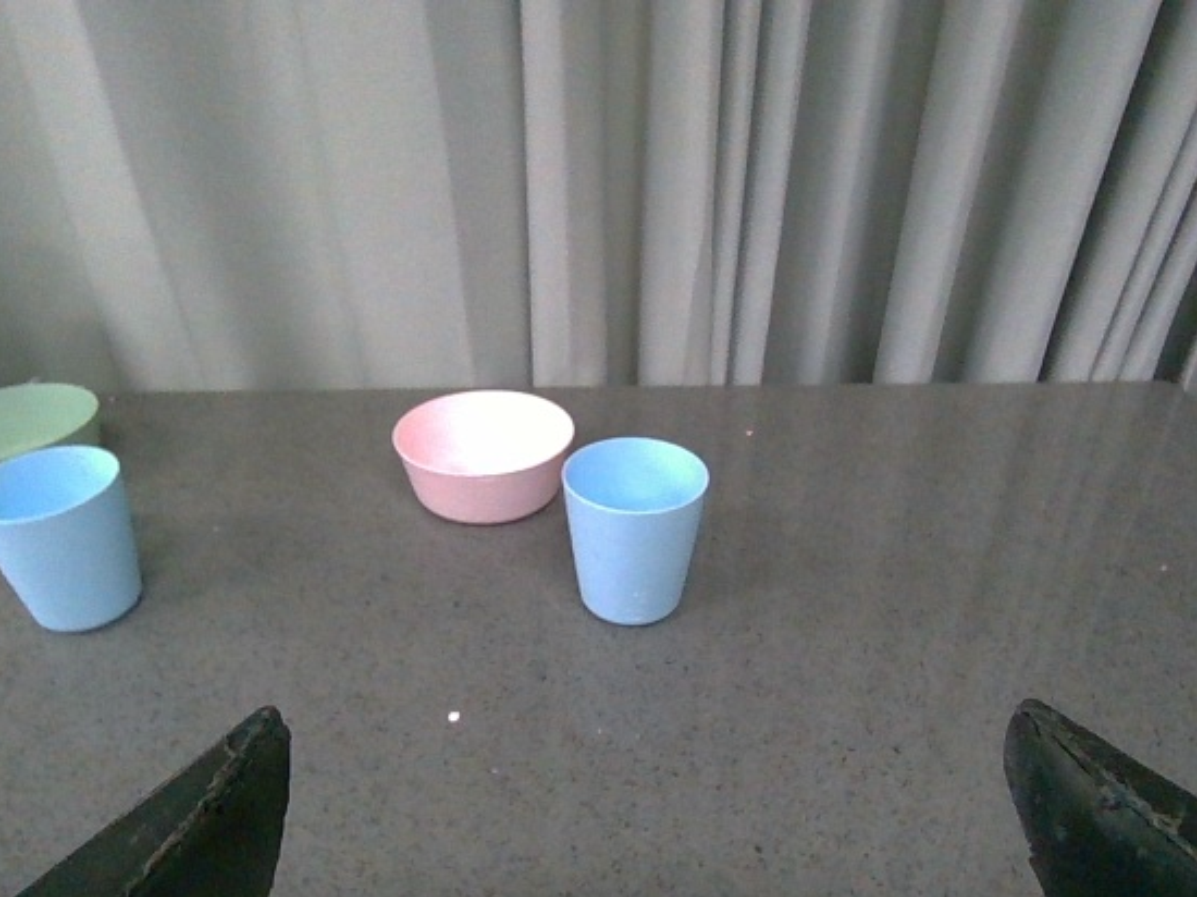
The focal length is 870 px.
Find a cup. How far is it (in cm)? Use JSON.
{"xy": [632, 490], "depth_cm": 49.8}
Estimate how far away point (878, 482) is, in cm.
61.2
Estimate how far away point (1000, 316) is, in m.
0.726
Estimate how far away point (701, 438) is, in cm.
66.9
